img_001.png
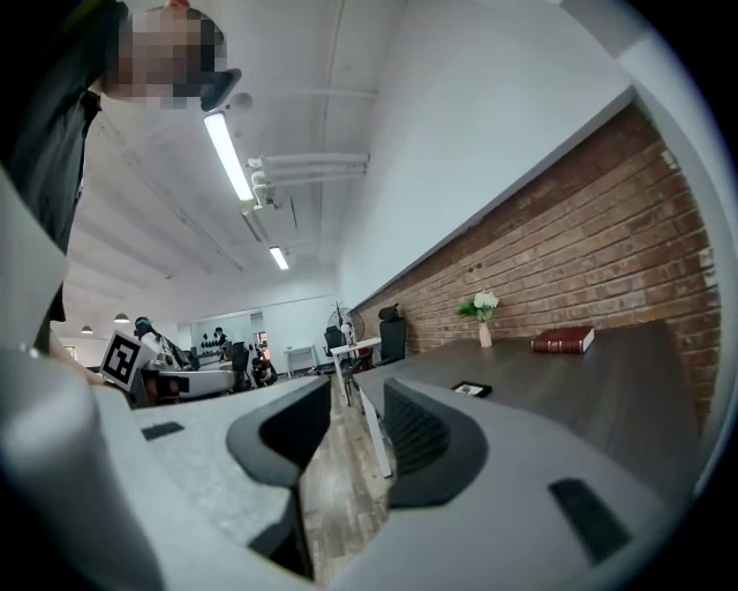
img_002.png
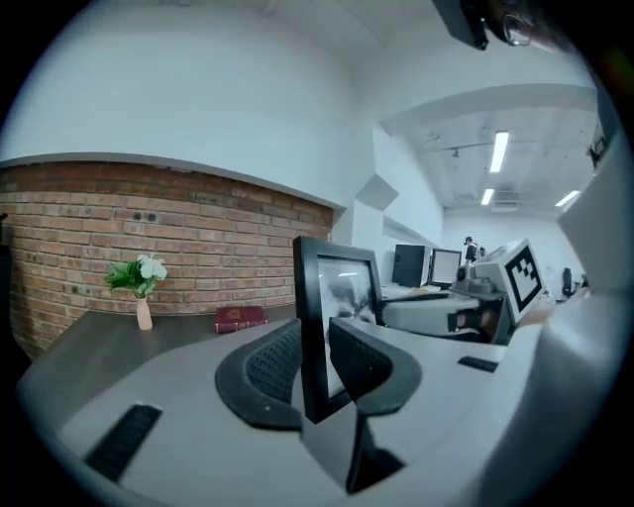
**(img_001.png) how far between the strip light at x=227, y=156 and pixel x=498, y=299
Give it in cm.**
~266 cm

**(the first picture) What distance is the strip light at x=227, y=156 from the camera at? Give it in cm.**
Looks like 124 cm.

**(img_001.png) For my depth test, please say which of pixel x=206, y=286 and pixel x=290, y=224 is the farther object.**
I think pixel x=206, y=286.

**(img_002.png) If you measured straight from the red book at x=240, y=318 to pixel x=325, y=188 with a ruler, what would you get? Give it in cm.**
It's about 85 cm.

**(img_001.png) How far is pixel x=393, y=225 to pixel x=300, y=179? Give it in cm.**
My estimate is 130 cm.

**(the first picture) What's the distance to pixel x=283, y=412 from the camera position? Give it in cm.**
Looks like 7 cm.

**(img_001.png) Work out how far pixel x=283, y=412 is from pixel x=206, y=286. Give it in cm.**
Around 614 cm, point to point.

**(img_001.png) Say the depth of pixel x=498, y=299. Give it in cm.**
Pixel x=498, y=299 sits about 85 cm away.

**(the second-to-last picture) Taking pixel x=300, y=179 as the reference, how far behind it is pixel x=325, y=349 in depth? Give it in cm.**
That's about 304 cm.

